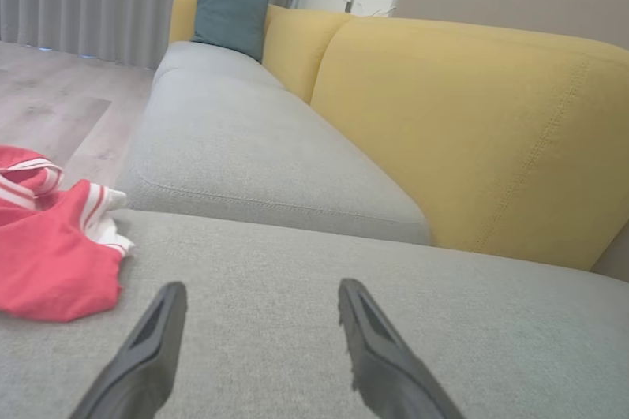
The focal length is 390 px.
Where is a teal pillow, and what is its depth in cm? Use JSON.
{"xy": [230, 16], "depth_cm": 238.4}
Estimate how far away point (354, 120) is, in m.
1.143
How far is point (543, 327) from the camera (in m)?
0.363
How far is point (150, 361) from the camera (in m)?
0.077
